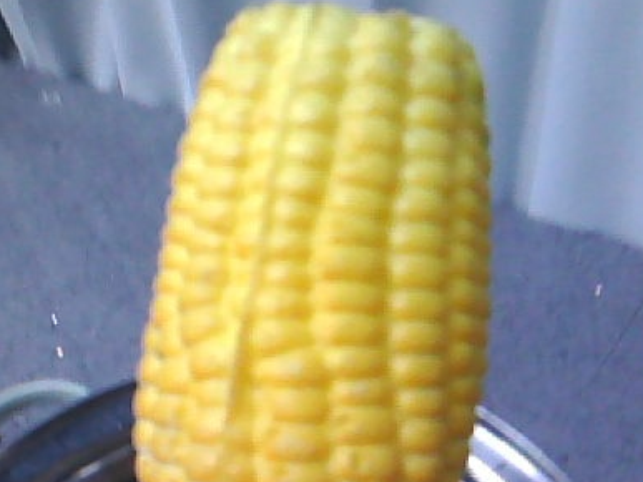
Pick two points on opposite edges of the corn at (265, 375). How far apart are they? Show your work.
Actual size: about 3.6 cm
Endpoints: (141, 355), (475, 410)
Size in the image = sqrt((475 - 141)^2 + (410 - 355)^2) = 338 px
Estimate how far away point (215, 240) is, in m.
0.08
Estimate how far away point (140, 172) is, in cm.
68.9
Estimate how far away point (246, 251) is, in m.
0.08
